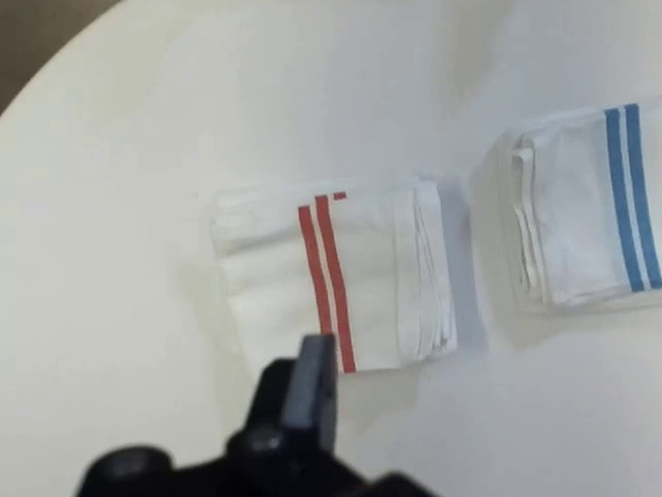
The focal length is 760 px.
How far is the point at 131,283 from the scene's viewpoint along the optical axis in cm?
67.1

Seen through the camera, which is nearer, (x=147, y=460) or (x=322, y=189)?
(x=147, y=460)

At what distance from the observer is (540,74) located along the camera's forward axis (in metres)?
0.594

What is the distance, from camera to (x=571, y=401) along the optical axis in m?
0.663

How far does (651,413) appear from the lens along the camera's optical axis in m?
0.660

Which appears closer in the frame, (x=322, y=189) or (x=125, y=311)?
(x=322, y=189)

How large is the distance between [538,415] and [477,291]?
0.133 metres

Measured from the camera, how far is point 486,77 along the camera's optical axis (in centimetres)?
59.9

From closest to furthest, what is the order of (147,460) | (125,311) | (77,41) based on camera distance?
(147,460) < (77,41) < (125,311)

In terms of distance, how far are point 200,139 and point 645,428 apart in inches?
18.39

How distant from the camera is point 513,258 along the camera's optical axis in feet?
2.041

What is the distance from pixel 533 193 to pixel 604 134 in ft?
0.228

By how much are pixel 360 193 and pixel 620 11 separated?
0.804ft

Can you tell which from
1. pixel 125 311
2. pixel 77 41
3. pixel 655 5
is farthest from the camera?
pixel 125 311

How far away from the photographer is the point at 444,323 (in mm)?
600

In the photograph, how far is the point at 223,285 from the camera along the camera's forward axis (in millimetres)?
636

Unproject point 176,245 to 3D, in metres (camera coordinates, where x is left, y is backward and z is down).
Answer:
(0.130, -0.659, -0.002)

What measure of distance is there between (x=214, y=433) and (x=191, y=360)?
0.241 ft

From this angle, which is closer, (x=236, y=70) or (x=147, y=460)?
(x=147, y=460)

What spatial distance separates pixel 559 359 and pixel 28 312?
18.41 inches

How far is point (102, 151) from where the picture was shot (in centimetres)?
64.5

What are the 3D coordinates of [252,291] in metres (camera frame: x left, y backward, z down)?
(0.063, -0.630, 0.036)

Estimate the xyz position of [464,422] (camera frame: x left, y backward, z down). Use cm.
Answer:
(-12.2, -67.7, 15.9)
